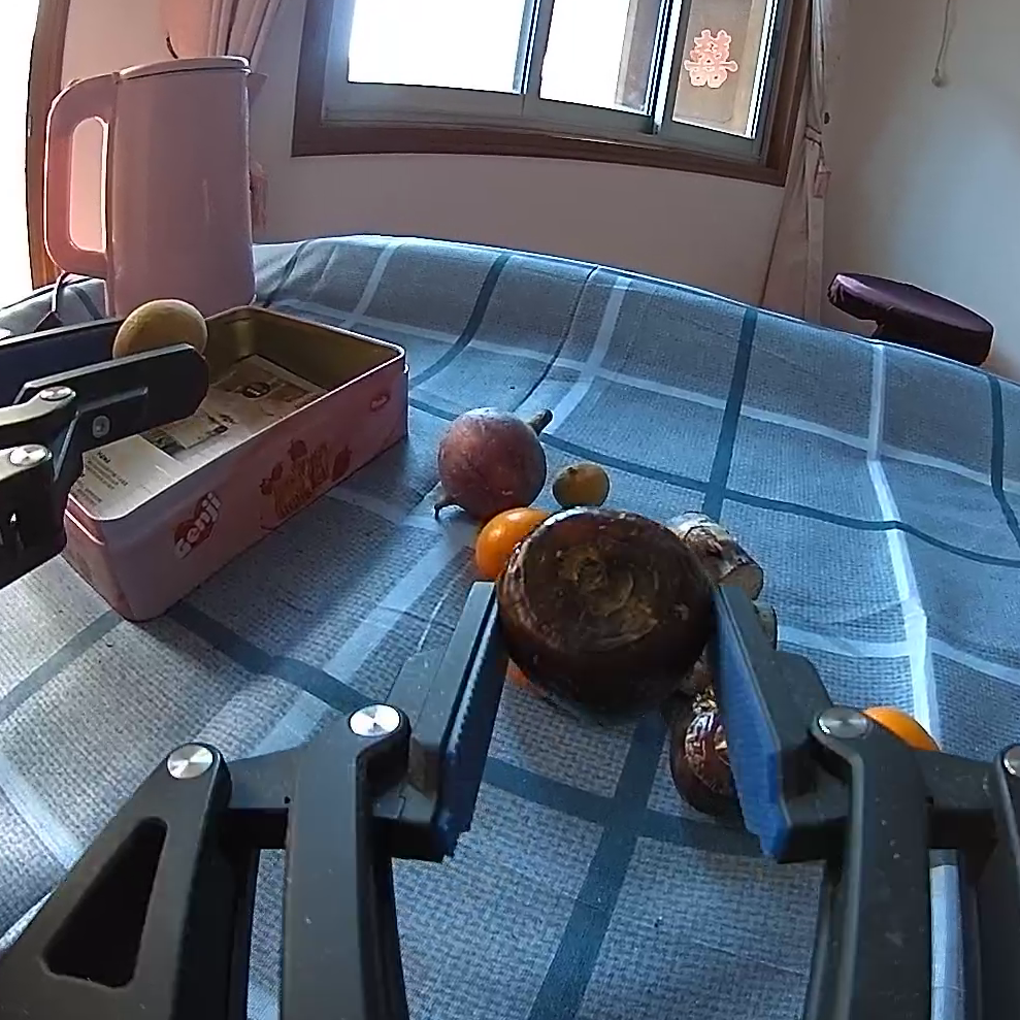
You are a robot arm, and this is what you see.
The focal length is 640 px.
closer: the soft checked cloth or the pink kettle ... the soft checked cloth
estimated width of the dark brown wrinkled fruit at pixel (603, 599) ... 3.7 cm
